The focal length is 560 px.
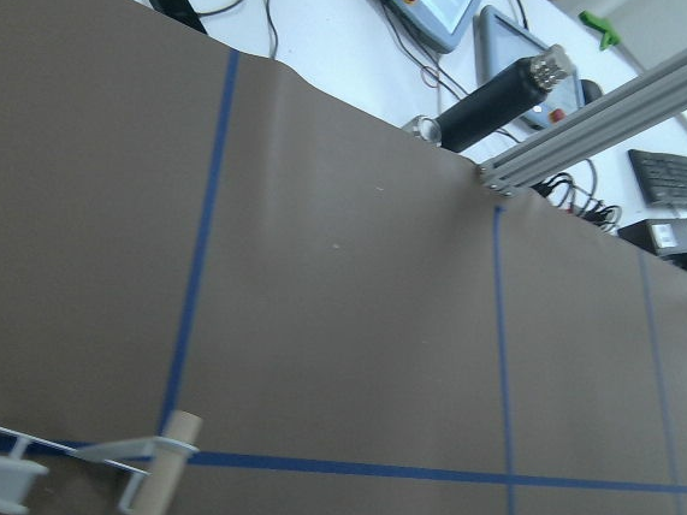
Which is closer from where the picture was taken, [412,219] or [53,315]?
[53,315]

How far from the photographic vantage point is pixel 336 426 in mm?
494

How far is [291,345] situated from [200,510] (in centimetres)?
14.8

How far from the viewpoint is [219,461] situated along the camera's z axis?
0.431 meters

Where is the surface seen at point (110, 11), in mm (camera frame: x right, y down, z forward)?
(-210, -222, 503)

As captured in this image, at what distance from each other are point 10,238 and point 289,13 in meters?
0.463

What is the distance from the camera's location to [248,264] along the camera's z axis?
1.633 feet

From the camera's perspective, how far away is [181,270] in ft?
1.516

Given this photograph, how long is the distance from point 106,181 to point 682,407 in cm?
82.4

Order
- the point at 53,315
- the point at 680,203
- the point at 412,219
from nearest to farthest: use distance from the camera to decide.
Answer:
1. the point at 53,315
2. the point at 412,219
3. the point at 680,203

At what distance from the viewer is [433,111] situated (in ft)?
2.609

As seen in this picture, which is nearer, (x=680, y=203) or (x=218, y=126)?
(x=218, y=126)

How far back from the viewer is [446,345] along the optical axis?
0.594 m

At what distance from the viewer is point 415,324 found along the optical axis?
581 millimetres

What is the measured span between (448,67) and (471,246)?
0.334 m

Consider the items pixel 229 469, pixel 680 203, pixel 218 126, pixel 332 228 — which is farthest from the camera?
pixel 680 203

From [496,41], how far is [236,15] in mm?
469

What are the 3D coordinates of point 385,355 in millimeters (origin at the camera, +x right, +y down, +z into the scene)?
(41, 96, 547)

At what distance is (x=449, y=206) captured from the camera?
66.8 cm

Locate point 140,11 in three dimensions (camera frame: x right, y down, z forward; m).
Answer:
(-0.189, -0.229, 0.520)

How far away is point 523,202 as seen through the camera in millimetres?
751

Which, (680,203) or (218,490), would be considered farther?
(680,203)

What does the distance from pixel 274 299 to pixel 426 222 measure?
8.71 inches
